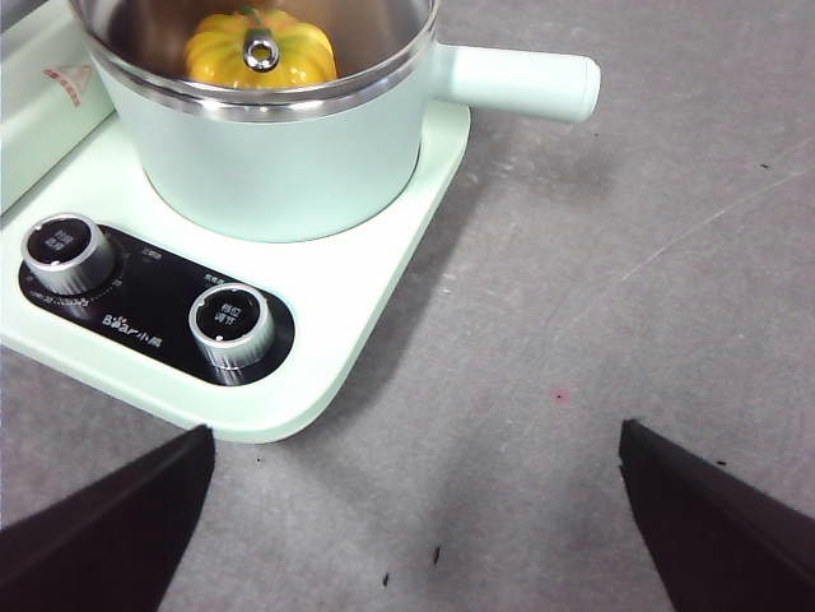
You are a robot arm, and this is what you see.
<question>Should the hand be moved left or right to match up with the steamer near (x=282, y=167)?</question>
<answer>left</answer>
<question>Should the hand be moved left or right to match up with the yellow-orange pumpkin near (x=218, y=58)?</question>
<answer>left</answer>
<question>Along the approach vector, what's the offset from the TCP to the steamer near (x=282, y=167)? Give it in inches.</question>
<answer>6.0 in</answer>
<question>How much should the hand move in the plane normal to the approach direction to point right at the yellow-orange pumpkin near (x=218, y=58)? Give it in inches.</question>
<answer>left by 3.9 in / up by 3.2 in</answer>
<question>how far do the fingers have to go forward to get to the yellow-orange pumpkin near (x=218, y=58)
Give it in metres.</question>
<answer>0.204 m</answer>
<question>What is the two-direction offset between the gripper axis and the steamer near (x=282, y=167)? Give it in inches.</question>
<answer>left by 2.3 in / up by 1.5 in</answer>
